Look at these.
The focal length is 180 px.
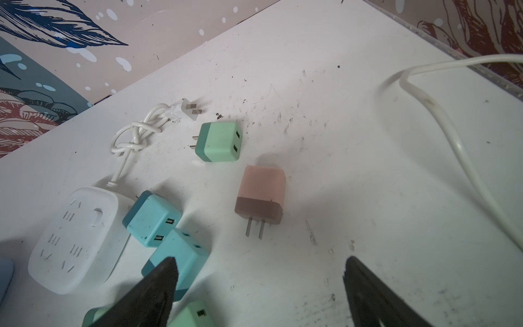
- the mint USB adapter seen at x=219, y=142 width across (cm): 5.2
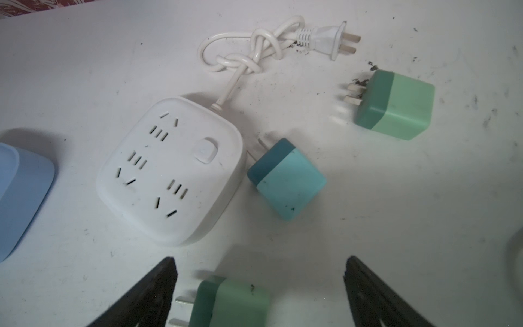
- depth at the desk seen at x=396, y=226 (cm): 13.6
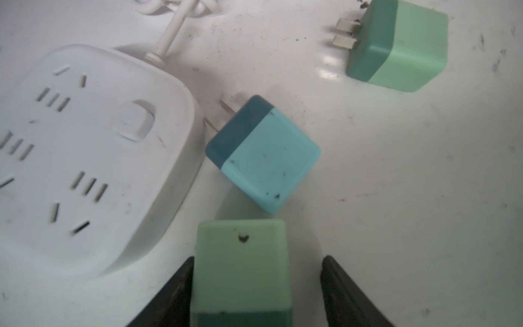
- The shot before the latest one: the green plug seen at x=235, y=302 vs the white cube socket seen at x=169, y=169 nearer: green plug
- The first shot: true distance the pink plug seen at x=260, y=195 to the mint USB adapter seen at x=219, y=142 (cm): 7.8
